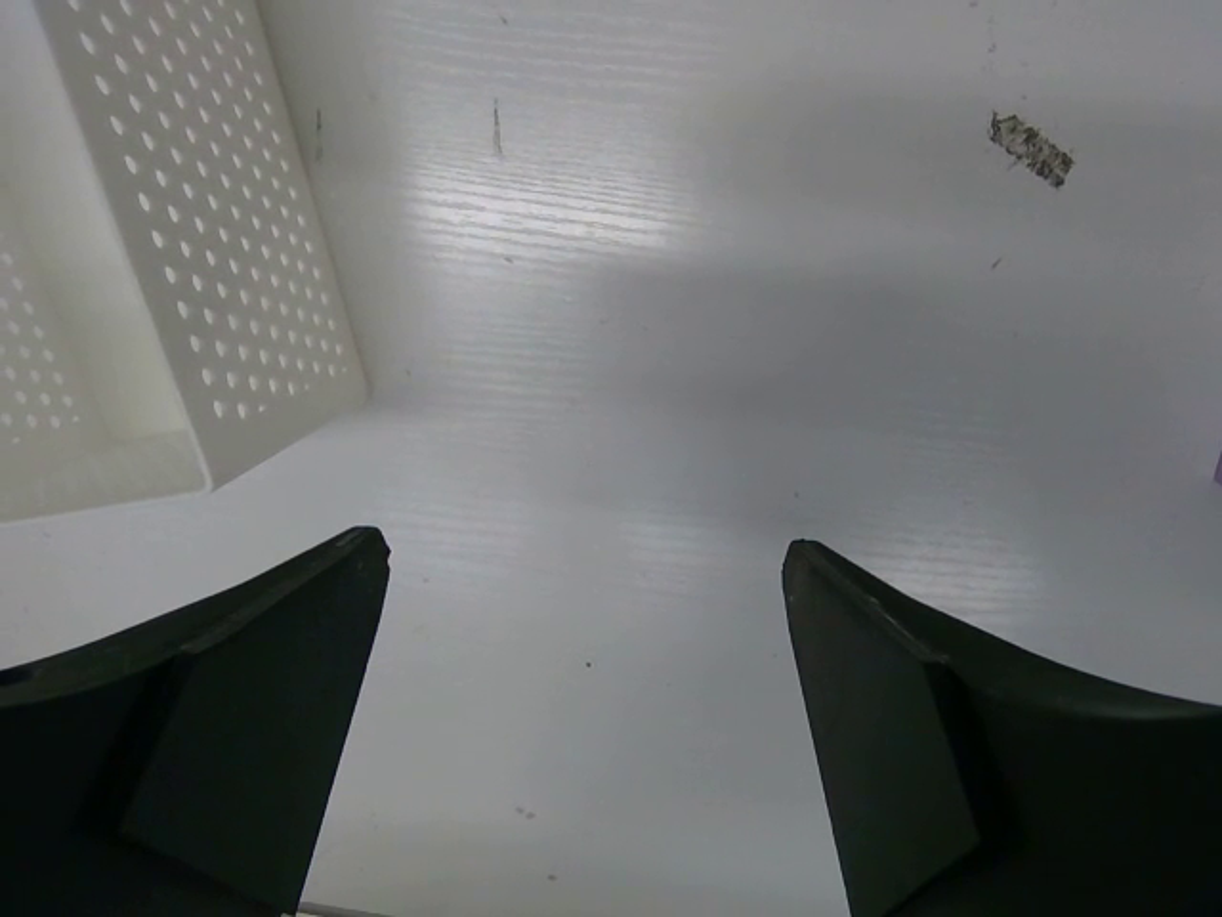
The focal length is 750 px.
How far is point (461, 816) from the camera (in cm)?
35.8
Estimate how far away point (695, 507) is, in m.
0.292
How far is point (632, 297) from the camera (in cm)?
26.8
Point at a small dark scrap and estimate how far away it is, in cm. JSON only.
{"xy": [1024, 142], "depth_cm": 23.8}
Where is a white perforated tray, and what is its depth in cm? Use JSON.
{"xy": [176, 339], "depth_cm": 19.3}
